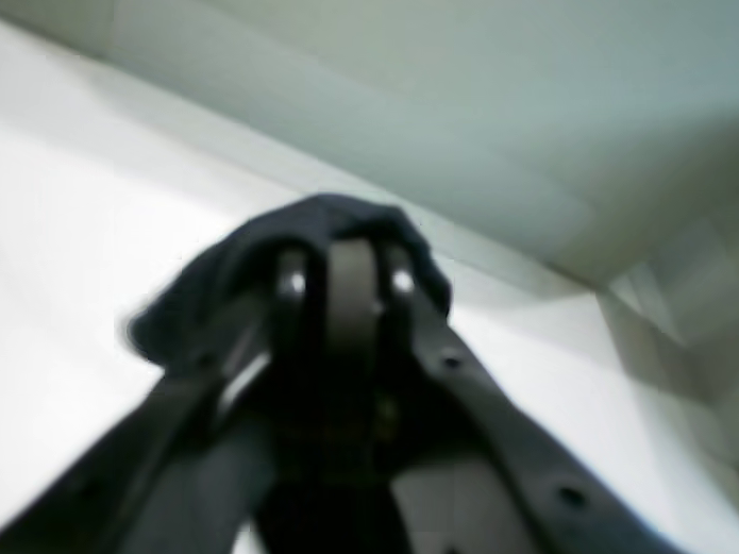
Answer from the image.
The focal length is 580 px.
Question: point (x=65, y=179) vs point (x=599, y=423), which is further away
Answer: point (x=599, y=423)

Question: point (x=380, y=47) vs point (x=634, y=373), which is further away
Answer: point (x=634, y=373)

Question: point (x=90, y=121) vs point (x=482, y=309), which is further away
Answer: point (x=482, y=309)

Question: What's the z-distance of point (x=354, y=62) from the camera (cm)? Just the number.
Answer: 54.5

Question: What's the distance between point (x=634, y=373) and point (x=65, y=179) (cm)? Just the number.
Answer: 63.1

